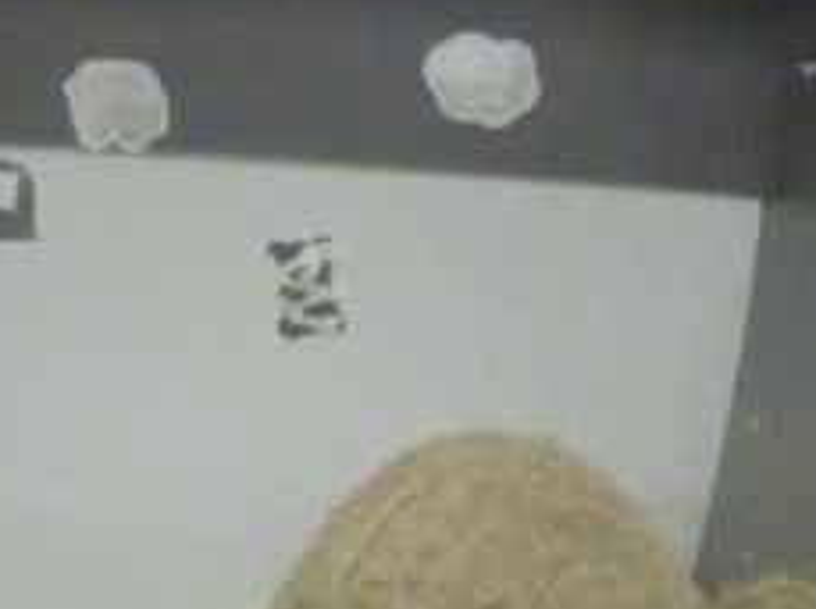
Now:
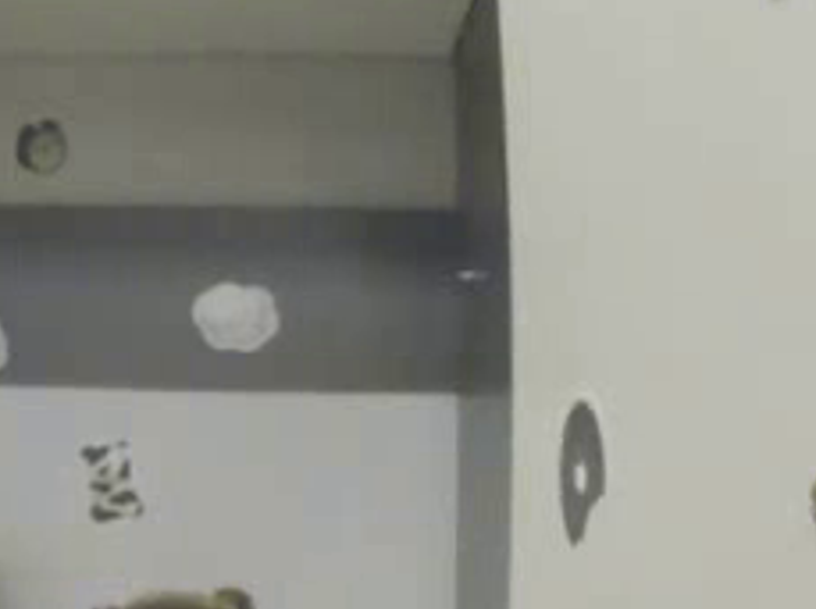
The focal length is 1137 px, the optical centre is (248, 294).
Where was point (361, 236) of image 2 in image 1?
out of view
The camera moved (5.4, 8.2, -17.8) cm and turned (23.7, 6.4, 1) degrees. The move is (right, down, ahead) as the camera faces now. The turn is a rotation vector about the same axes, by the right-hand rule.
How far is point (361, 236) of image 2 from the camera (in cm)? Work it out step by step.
Match in image 1: out of view, so can't triangulate
Depth ≈ 67.2 cm
